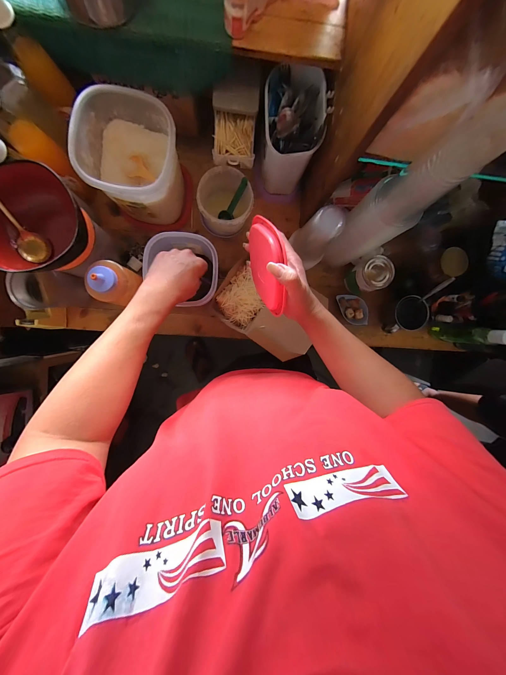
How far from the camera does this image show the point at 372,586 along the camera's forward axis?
154 millimetres

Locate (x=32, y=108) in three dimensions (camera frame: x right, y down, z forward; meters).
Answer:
(-0.390, -0.405, 0.437)

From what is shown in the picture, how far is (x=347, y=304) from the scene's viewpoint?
25.94 inches

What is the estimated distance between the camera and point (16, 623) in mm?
149

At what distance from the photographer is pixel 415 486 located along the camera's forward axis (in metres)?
0.211

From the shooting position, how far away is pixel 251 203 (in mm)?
540

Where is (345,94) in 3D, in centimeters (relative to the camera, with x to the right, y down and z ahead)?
(15.2, -40.1, 40.7)

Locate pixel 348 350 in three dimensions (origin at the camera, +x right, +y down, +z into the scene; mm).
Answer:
(147, 20, 382)

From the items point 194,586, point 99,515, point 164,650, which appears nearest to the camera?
point 164,650

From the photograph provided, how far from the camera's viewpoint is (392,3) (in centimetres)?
28.2

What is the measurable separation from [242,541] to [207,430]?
14.6 cm

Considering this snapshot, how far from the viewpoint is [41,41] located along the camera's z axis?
16.09 inches

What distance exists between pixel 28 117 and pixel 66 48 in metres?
0.132

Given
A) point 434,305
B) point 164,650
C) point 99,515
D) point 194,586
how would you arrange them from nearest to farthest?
point 164,650 < point 194,586 < point 99,515 < point 434,305

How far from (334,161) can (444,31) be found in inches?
8.71

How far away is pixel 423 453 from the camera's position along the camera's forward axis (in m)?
0.235

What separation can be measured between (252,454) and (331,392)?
0.522 feet

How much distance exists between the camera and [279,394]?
369mm

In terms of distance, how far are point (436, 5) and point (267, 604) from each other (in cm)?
48.2

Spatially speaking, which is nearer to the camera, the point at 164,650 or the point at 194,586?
the point at 164,650

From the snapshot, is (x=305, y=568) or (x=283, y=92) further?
(x=283, y=92)

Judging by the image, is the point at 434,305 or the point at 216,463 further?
the point at 434,305

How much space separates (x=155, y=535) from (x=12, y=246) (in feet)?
1.572
